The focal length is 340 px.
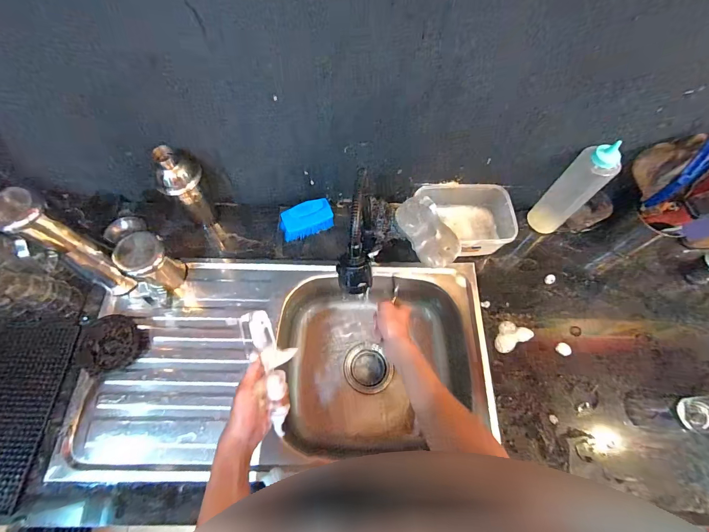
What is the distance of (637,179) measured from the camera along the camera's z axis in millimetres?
629

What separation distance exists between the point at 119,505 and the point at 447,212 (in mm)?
798

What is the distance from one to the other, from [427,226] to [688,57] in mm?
439

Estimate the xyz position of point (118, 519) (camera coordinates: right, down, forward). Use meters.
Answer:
(-0.363, 0.390, 0.517)

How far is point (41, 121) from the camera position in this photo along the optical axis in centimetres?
64.5

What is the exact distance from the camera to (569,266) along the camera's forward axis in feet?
2.36

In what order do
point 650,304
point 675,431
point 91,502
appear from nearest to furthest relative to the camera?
point 91,502
point 675,431
point 650,304

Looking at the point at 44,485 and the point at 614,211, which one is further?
the point at 614,211

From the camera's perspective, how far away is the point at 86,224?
684mm

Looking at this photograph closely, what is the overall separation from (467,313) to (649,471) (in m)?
0.39

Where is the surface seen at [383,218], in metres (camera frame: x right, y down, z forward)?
(0.062, -0.102, 0.721)

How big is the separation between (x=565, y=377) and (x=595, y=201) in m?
0.38

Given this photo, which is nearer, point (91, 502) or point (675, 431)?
point (91, 502)

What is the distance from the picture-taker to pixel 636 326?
26.62 inches

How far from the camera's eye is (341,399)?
28.30 inches

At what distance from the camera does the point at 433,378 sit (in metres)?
0.51

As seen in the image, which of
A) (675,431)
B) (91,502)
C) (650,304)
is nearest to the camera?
(91,502)

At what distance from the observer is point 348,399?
2.362ft

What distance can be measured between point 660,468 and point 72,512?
98.2 cm

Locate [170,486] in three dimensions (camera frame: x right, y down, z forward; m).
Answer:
(-0.296, 0.355, 0.542)

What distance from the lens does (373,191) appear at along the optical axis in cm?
71.9

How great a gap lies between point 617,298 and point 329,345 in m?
0.61
